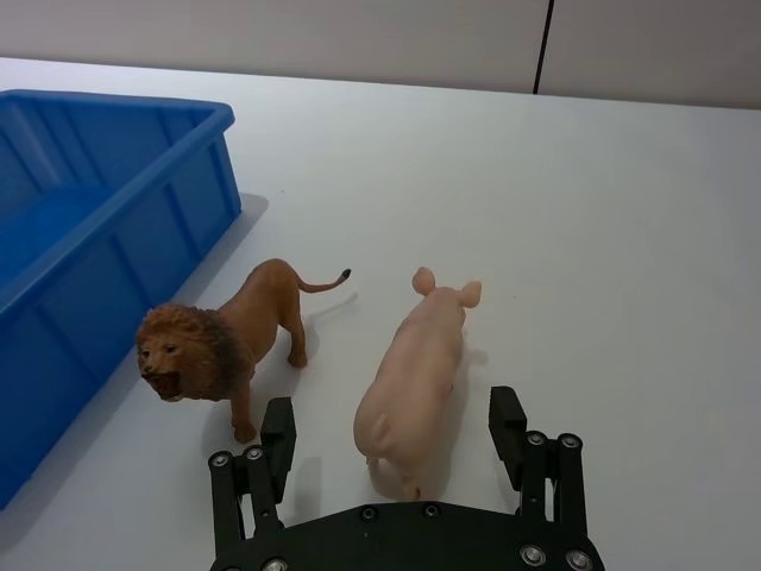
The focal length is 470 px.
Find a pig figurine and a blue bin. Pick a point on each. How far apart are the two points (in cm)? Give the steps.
Pig figurine: at (417, 358), depth ~ 17.8 cm
Blue bin: at (83, 202), depth ~ 33.9 cm
Offset across the image ~ 24.7 cm
Depth offset = 33.9 - 17.8 = 16.1 cm
Total distance = sqrt(offset across the image**2 + depth offset**2) = sqrt(24.7**2 + 16.1**2) = 29.5 cm
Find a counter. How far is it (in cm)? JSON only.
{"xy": [631, 214], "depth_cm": 31.1}
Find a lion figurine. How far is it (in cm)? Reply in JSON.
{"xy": [227, 340], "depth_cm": 16.9}
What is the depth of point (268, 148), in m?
0.40
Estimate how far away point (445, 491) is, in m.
0.19
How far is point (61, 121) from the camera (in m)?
0.32
